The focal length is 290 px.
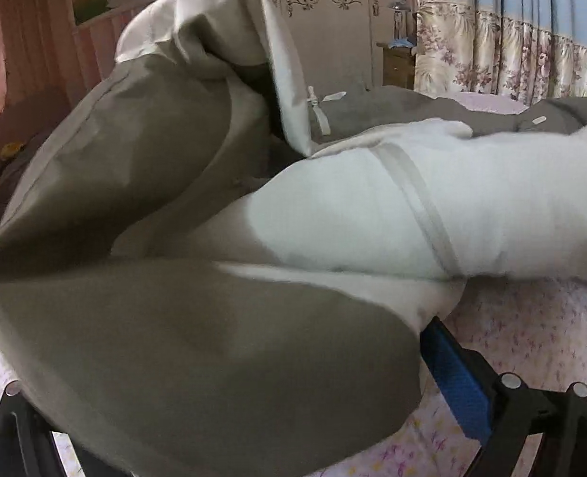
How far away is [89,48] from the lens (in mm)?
2128

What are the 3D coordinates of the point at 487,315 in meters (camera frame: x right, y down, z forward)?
(0.118, 0.047, 0.146)

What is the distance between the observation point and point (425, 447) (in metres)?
0.100

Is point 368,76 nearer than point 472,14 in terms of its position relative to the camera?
No

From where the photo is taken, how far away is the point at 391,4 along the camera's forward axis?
5.243 ft

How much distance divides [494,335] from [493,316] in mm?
15

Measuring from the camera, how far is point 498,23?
0.446 metres

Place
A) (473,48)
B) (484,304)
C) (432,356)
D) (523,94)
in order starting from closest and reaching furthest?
1. (432,356)
2. (484,304)
3. (473,48)
4. (523,94)

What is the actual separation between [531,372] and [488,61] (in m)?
0.727

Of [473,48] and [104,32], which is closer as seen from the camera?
[473,48]

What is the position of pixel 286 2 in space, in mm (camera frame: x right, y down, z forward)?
(-64, -2004, 1898)

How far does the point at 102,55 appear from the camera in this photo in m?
2.239

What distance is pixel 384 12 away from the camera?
2.005 metres

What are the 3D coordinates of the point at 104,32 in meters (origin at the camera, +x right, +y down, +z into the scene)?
(-2.048, -2.216, 2.067)

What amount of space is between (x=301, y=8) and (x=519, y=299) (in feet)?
8.852

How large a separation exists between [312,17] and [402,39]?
0.936m

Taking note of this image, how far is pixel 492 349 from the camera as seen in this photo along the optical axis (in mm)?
129

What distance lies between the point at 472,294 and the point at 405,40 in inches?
79.21

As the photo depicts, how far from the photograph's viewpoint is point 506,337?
132 millimetres

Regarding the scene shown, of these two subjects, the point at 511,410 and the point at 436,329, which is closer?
the point at 511,410

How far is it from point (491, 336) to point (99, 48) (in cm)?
369.5

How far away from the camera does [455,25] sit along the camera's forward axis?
45.5 cm

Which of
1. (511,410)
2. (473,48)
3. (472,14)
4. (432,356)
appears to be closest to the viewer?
(511,410)
